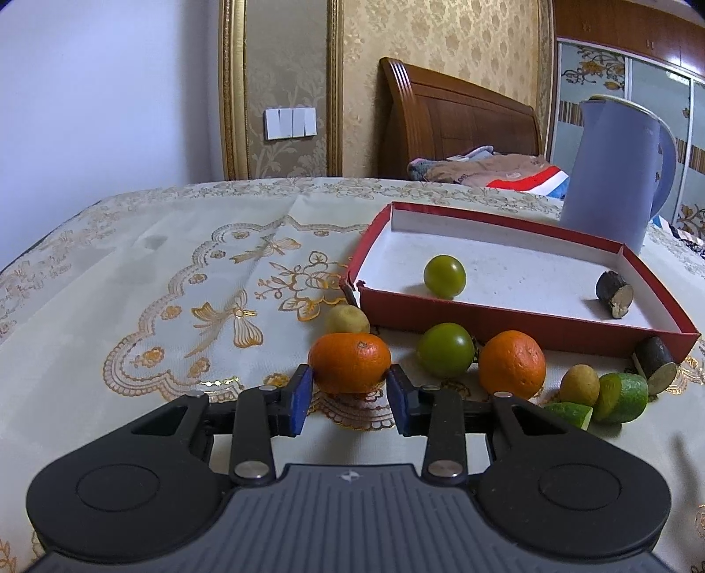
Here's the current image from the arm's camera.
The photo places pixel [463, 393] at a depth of 18.1 centimeters.
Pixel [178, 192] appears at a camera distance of 54.7 centimeters.
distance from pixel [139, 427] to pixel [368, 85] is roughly 125.3 centimeters
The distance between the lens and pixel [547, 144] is 260.3 centimeters.
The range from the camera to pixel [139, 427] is 7.1 centimeters.
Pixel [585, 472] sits 4.9 centimeters from the camera.
